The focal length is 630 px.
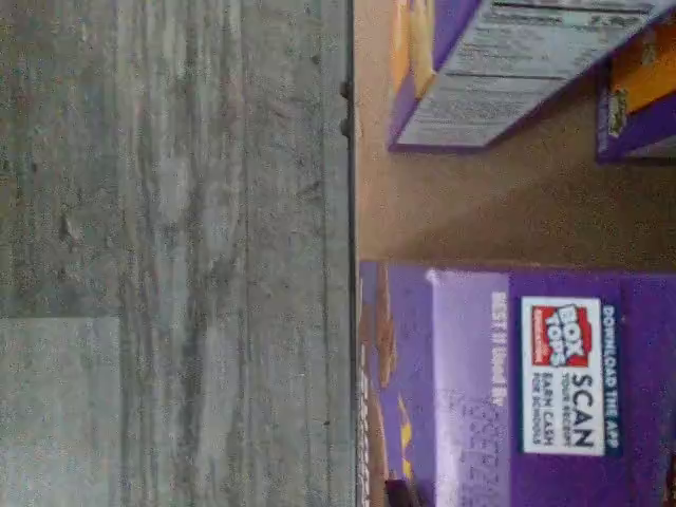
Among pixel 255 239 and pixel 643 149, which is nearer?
pixel 643 149

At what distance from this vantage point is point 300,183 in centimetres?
38.9

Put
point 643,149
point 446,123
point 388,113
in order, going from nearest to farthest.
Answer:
point 446,123 → point 643,149 → point 388,113

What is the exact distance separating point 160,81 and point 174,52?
20 mm

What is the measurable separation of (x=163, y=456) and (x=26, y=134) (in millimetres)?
207

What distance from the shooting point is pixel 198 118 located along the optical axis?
1.263ft

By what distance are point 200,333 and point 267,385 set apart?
0.051 metres

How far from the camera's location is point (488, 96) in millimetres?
218

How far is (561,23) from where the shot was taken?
0.153m

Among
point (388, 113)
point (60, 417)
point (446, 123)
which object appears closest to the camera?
point (446, 123)

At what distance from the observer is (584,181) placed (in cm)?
32.6

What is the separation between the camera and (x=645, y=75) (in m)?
0.273

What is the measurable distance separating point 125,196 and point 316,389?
0.535ft

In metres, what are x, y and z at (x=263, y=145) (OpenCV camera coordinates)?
(-0.051, -0.073, 0.387)

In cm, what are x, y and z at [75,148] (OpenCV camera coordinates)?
(-16.1, -6.9, 38.1)

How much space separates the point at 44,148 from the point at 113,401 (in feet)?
0.510

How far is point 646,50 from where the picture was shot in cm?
27.1

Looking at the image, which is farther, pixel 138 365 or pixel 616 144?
pixel 138 365

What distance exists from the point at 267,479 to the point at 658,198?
0.887ft

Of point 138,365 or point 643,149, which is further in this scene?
point 138,365

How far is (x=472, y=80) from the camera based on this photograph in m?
0.200

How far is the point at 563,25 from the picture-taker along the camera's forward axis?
15.4 cm

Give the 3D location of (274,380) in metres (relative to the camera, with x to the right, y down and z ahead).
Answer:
(-0.044, 0.070, 0.387)
